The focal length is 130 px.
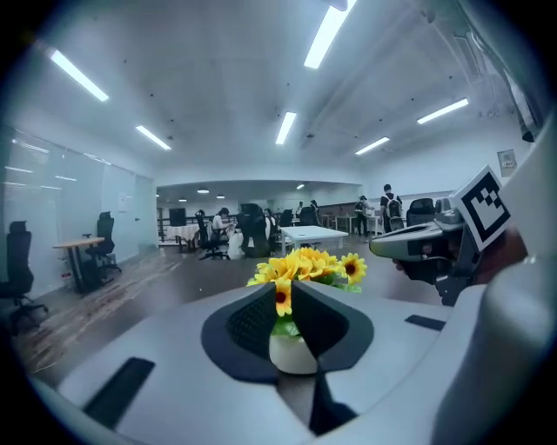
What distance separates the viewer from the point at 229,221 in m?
2.873

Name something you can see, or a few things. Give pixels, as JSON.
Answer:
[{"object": "flowers", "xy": [305, 265]}]
